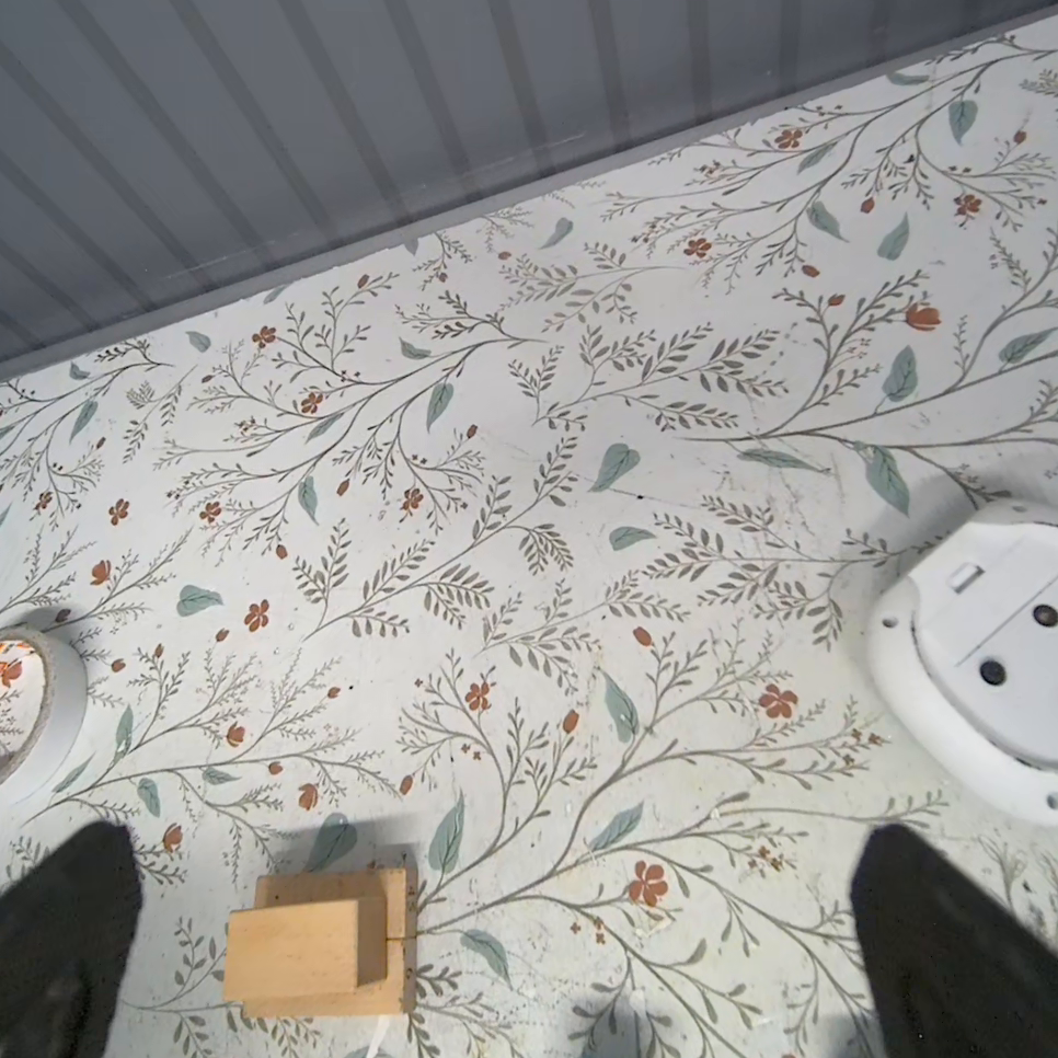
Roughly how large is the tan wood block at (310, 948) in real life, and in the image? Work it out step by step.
True size: about 6.5 cm
Opposite edges: (226, 958), (384, 941)
Apparent size = sqrt((384 - 226)^2 + (958 - 941)^2) = 159 px
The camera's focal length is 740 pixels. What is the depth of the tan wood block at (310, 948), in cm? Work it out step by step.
Depth = focal length * true size / apparent size = 740 * 6.5 / 159 = 30.3 cm
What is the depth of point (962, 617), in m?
0.28
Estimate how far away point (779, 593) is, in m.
0.34
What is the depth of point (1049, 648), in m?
0.27
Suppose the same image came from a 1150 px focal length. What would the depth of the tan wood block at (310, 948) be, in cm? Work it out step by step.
Depth = focal length * true size / apparent size = 1150 * 6.5 / 159 = 47.0 cm
